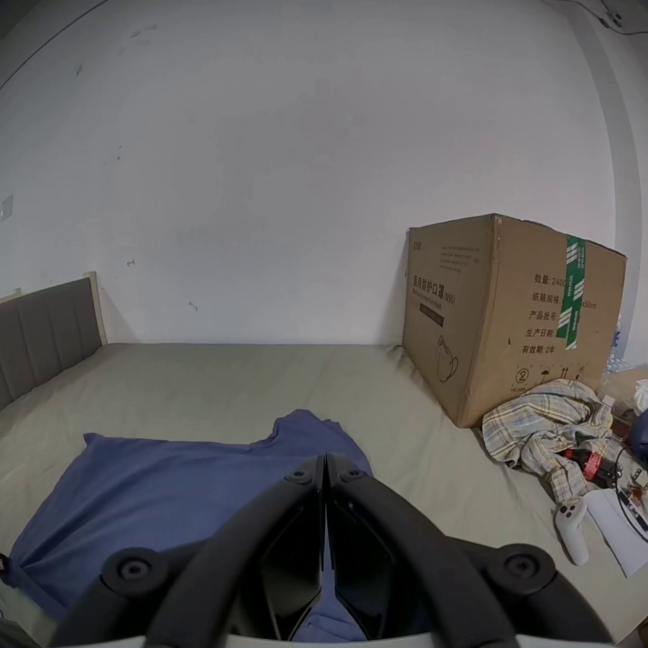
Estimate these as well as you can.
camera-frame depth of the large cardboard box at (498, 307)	0.50 meters
